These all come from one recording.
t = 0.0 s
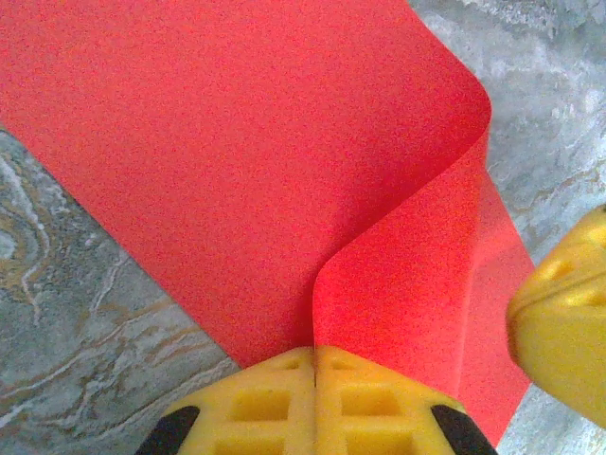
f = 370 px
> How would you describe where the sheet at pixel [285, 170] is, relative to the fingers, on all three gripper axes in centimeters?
You'd move 0.7 cm to the left, 4.5 cm up and 1.9 cm forward.
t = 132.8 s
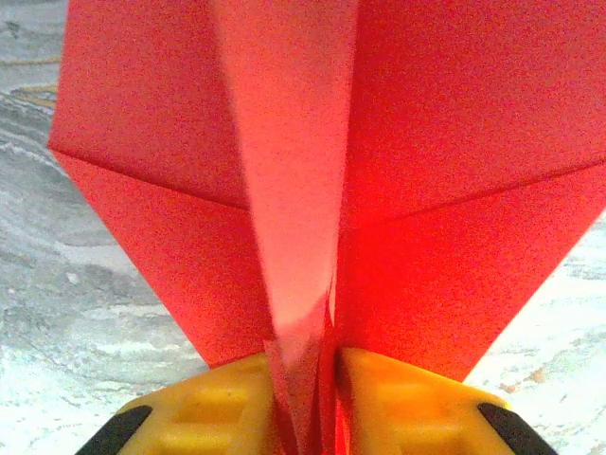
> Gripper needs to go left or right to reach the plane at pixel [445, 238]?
My answer: right.
